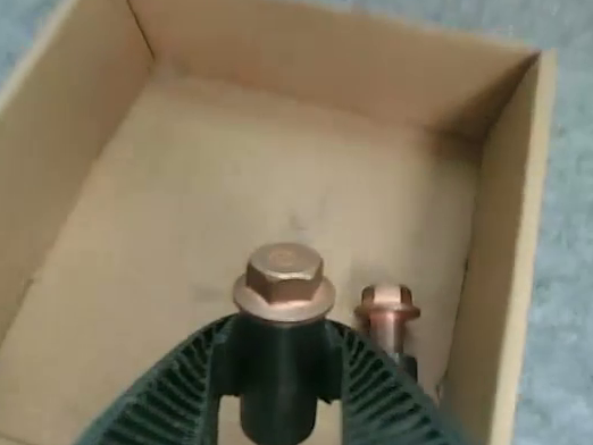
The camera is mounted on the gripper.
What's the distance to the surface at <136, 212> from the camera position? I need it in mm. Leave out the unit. 192
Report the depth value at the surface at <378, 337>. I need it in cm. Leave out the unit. 15.6
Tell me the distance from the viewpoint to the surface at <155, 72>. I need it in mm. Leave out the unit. 213
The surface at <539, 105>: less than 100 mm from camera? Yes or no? No.
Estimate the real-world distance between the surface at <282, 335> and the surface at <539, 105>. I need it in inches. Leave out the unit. 4.1
